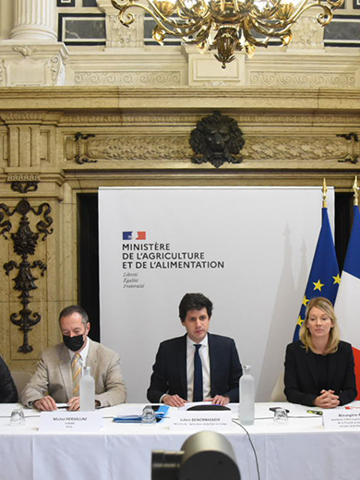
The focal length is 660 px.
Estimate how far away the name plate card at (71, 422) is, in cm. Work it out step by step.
Opposite edges: (39, 421), (104, 422)
Actual size ≈ 29.2 cm
Apparent size = √((104 − 39)² + (422 − 421)²) = 65 px
Depth = focal length × actual size ÷ apparent size = 660 × 29.2 ÷ 65 = 296.5 cm
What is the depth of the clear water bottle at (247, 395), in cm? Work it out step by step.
Opposite edges: (247, 365), (246, 426)
Actual size ≈ 27.5 cm
Apparent size = √((247 − 246)² + (426 − 365)²) = 61 px
Depth = focal length × actual size ÷ apparent size = 660 × 27.5 ÷ 61 = 297.5 cm
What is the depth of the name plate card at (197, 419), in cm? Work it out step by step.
Opposite edges: (169, 420), (232, 419)
Actual size ≈ 28.5 cm
Apparent size = √((232 − 169)² + (420 − 419)²) = 63 px
Depth = focal length × actual size ÷ apparent size = 660 × 28.5 ÷ 63 = 298.6 cm
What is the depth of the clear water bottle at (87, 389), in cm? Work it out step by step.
Opposite edges: (86, 366), (87, 411)
Actual size ≈ 22.0 cm
Apparent size = √((87 − 86)² + (411 − 366)²) = 45 px
Depth = focal length × actual size ÷ apparent size = 660 × 22.0 ÷ 45 = 322.7 cm
